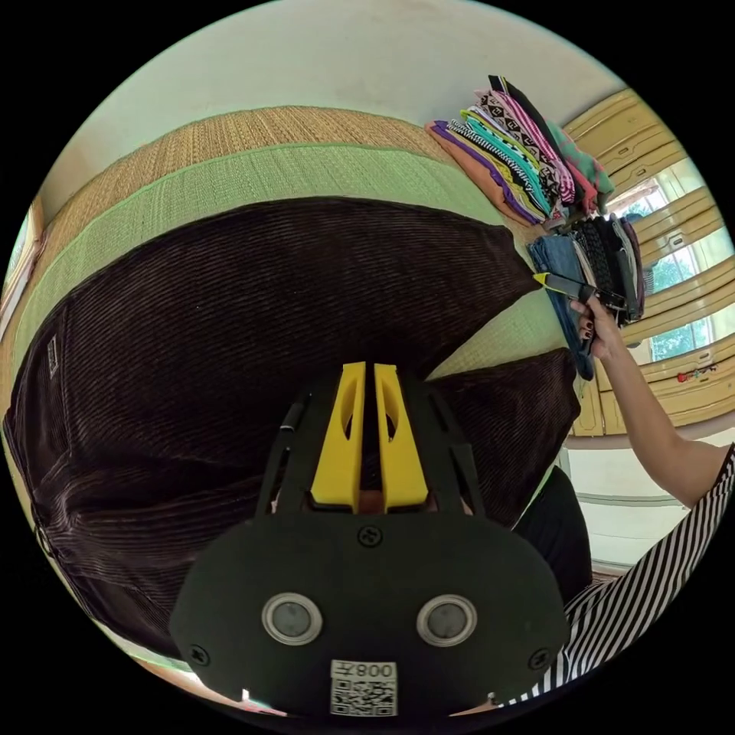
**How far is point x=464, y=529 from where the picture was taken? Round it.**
5 cm

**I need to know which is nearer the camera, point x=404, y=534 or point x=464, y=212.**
point x=404, y=534

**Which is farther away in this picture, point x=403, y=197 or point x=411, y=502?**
point x=403, y=197

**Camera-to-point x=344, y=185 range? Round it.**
24 cm

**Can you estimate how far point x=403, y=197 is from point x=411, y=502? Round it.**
41 cm

